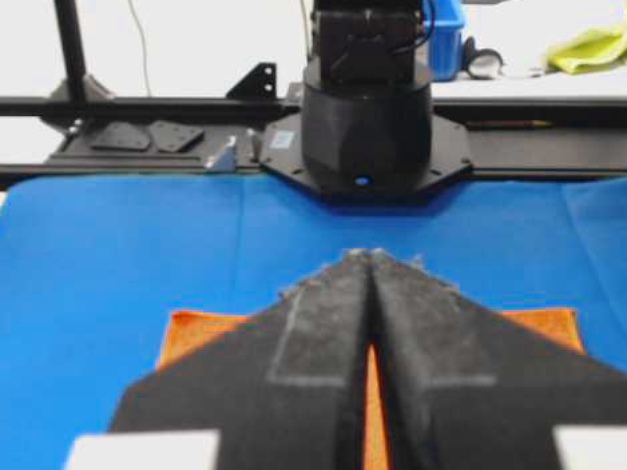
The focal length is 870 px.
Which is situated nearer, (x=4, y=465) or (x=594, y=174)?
(x=4, y=465)

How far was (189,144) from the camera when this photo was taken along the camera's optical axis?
80.5 cm

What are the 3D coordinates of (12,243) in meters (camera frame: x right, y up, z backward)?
(-0.230, -0.007, -0.673)

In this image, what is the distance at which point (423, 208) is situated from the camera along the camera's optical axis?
694mm

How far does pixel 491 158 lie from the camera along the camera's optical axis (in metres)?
0.76

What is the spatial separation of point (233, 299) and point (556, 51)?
651 mm

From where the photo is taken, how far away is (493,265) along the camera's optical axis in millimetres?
628

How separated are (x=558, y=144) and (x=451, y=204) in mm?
149

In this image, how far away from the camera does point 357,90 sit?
65.8cm

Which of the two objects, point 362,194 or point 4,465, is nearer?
point 4,465

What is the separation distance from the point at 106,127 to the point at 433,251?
362 mm

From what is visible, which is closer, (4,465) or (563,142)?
(4,465)

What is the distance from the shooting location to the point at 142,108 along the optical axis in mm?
847

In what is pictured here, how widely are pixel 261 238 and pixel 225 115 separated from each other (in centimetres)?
22.6

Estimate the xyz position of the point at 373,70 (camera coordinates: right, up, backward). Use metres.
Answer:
(0.045, 0.122, -0.643)

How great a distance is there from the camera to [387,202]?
68.4 cm

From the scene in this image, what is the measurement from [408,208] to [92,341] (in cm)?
26.6

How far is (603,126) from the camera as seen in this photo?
0.82m

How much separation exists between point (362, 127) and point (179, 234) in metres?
0.17

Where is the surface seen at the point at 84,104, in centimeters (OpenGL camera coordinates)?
(-22.1, 12.6, -85.3)

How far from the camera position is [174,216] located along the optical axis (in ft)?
2.31
